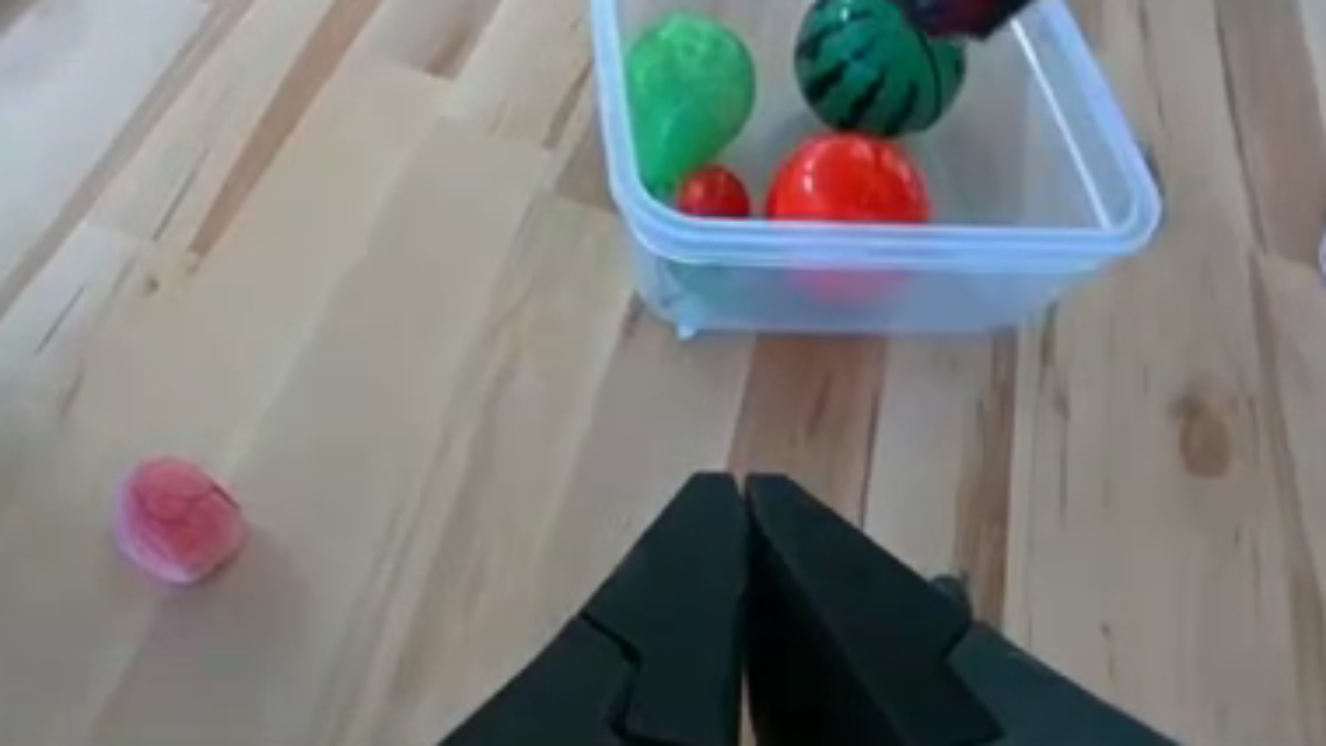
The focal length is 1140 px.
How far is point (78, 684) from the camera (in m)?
0.277
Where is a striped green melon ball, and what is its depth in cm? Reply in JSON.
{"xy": [876, 57], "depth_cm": 39.0}
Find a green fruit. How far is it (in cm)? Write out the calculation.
Location: (690, 75)
Edges: (683, 10), (699, 171)
Span in the image = √((699 - 683)² + (171 - 10)²) = 162 px
Real span ≈ 5.6 cm
Distance from the camera = focal length · real span / span in the image = 1140 · 5.6 / 162 = 39.4 cm
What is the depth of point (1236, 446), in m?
0.376
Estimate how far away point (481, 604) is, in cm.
30.5
